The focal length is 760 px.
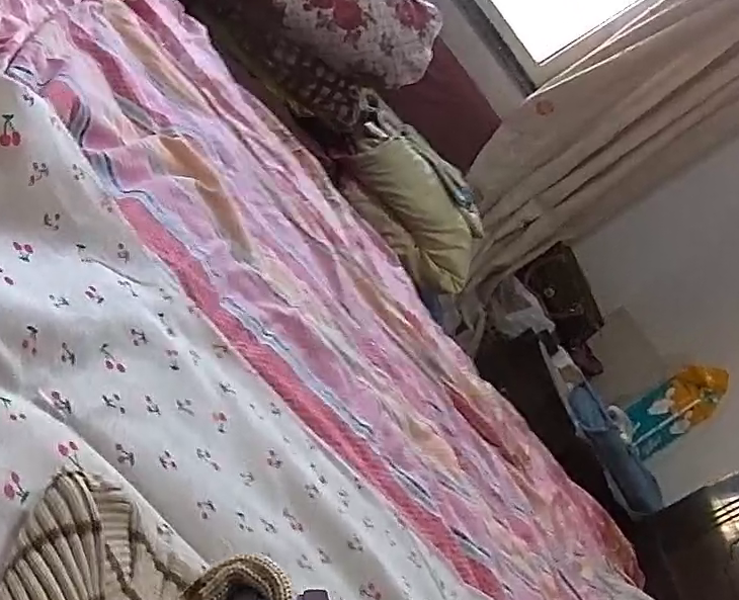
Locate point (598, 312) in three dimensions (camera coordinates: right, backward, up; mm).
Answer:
(705, -2260, -21)

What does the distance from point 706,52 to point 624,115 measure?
0.355 metres

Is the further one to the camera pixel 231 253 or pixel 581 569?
pixel 581 569

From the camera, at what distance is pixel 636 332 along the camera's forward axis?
2334 mm

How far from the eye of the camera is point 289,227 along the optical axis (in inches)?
31.86

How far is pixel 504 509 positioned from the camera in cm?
89.1

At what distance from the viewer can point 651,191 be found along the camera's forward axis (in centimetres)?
237.1

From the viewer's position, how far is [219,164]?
0.731m

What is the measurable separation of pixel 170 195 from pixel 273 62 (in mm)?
1037

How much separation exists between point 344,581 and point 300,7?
4.156ft

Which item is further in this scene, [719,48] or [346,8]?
[719,48]

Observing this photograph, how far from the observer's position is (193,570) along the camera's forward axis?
315 millimetres

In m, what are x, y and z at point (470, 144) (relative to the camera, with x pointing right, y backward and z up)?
(0.288, -2.107, 0.445)

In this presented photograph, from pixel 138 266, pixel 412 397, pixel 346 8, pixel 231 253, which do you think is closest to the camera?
pixel 138 266

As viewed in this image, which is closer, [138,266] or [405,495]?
[138,266]

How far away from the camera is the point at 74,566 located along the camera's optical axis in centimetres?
22.9

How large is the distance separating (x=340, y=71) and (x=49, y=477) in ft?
4.672

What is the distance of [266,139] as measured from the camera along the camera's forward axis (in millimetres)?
998

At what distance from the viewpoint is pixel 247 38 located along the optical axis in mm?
1472

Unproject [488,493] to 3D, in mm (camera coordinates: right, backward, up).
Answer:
(144, -874, -226)

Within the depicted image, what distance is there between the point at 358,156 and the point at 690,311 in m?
1.254

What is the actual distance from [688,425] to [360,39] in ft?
4.339

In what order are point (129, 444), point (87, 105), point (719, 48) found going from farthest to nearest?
point (719, 48) → point (87, 105) → point (129, 444)
